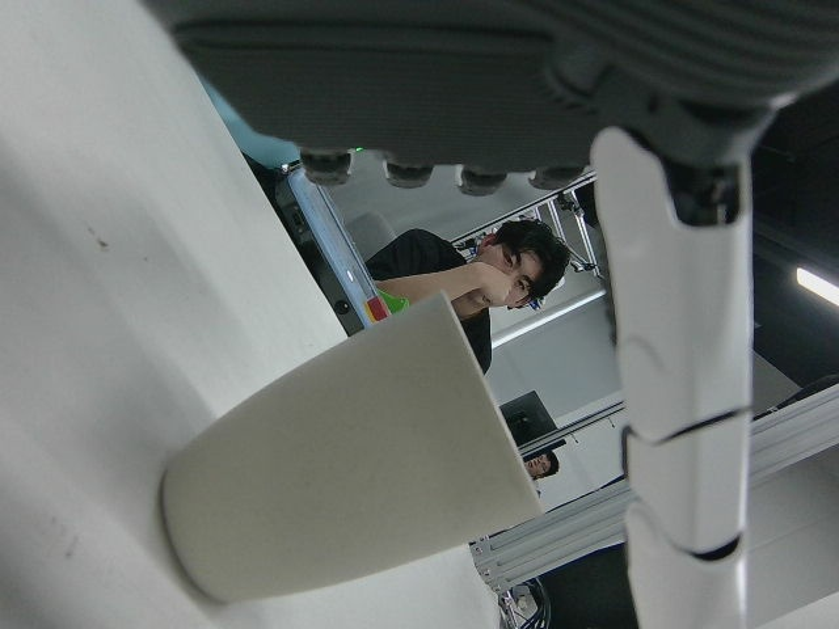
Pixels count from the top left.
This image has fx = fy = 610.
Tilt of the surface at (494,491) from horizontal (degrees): 85 deg
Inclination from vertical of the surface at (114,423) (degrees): 90 deg
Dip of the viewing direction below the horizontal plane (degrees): 3 deg
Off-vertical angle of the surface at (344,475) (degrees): 10 deg
